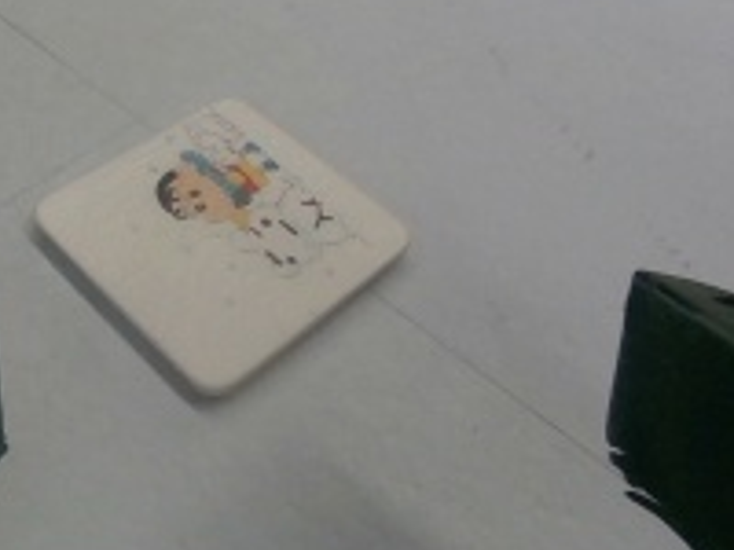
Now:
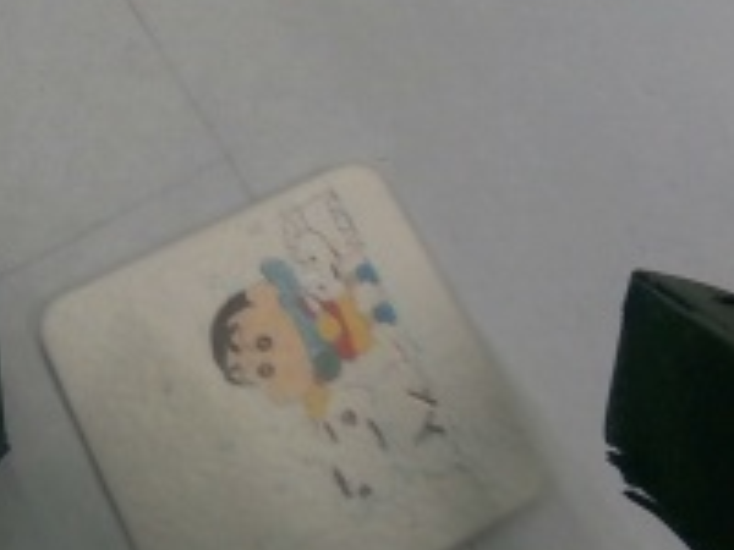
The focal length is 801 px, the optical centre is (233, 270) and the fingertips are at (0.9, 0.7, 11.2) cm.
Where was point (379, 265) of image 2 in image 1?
[258, 142]
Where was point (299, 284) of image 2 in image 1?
[208, 160]
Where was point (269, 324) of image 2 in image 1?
[195, 183]
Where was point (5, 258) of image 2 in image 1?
out of view
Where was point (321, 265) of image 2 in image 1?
[220, 148]
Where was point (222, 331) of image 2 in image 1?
[164, 193]
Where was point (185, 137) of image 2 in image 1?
[107, 114]
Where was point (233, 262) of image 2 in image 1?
[160, 157]
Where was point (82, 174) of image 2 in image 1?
[41, 143]
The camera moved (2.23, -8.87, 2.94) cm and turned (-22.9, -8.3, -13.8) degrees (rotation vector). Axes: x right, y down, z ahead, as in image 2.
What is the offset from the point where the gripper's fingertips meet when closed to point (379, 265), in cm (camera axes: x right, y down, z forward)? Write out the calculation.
In image 1: (258, 142)
Lens distortion: small
Without the rotation = (258, 142) rotated by (22.9, 8.3, 13.8) degrees = (469, -206)
Parallax in y = -206 - 265 = -471 px
Pixels from centre = -206 - 270 = -476 px
Depth = (focal length × move down - pixels from centre × move ahead) / parallax = (801 × (-8.87) - (-476) × 2.94) / (-471) = (-7104.87 - (-1399.44)) / (-471) = -5705.43 / (-471) = 12.1 cm
Right of the camera = (x - centre x) × depth / focal length = (379 - 233) × 12.1 / 801 = 2.2 cm
Down from the camera = (y - centre y) × depth / focal length = (265 - 270) × 12.1 / 801 = -0.1 cm
From the fingertips = (right, down, depth) - fingertips = (2.2, -0.1, 12.1) - (0.9, 0.7, 11.2) = (1.3, -0.8, 0.9) cm
Is that point where the fingertips would close? maybe
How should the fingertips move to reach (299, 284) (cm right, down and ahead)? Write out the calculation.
In image 1: (208, 160)
Lens distortion: small
Without the rotation = (208, 160) rotated by (22.9, 8.3, 13.8) degrees = (405, -194)
Parallax in y = -194 - 284 = -478 px
Pixels from centre = -194 - 270 = -464 px
Depth = (focal length × move down - pixels from centre × move ahead) / parallax = (801 × (-8.87) - (-464) × 2.94) / (-478) = (-7104.87 - (-1364.16)) / (-478) = -5740.71 / (-478) = 12.0 cm
Right of the camera = (x - centre x) × depth / focal length = (299 - 233) × 12.0 / 801 = 1.0 cm
Down from the camera = (y - centre y) × depth / focal length = (284 - 270) × 12.0 / 801 = 0.2 cm
From the fingertips = (right, down, depth) - fingertips = (1.0, 0.2, 12.0) - (0.9, 0.7, 11.2) = (0.1, -0.5, 0.8) cm
Is that point where the fingertips would close? maybe
